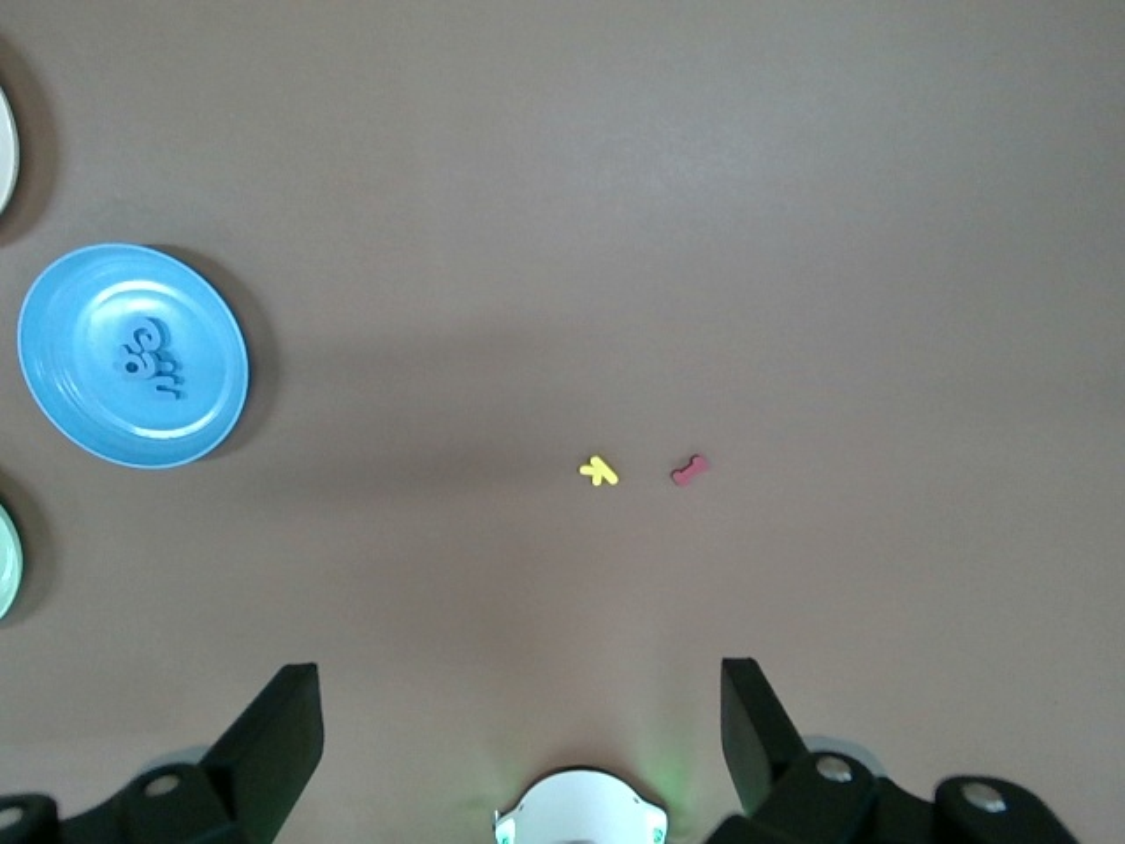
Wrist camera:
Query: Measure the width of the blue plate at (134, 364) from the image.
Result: 199 millimetres
